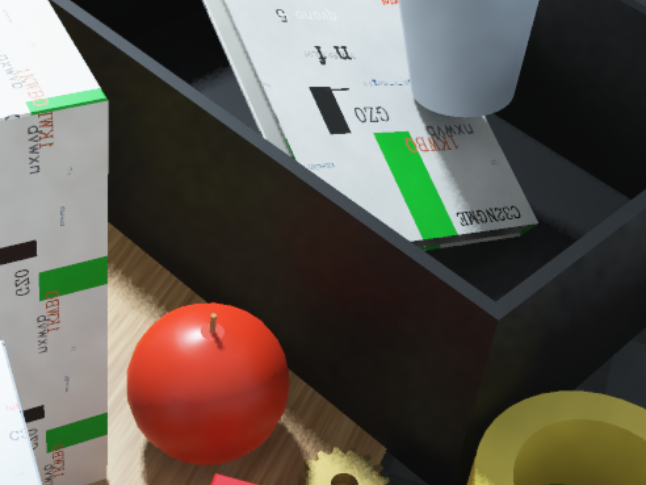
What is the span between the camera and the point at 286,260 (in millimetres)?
609

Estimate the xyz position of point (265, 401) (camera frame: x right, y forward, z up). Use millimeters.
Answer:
(-25, 568, -69)

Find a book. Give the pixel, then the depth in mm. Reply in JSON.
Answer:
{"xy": [336, 57], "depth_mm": 697}

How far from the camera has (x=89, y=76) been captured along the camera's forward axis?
45.4 centimetres

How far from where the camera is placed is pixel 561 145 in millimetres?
797

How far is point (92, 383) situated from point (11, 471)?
0.201 metres

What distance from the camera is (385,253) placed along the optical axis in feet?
1.817

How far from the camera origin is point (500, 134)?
81.0 cm

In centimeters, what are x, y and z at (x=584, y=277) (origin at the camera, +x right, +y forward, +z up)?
(11.7, 57.5, -1.6)

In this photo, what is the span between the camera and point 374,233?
21.77 inches

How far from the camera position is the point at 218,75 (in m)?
0.823

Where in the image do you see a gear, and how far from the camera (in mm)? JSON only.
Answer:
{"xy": [351, 475], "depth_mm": 595}

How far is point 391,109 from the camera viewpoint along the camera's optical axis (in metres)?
0.702
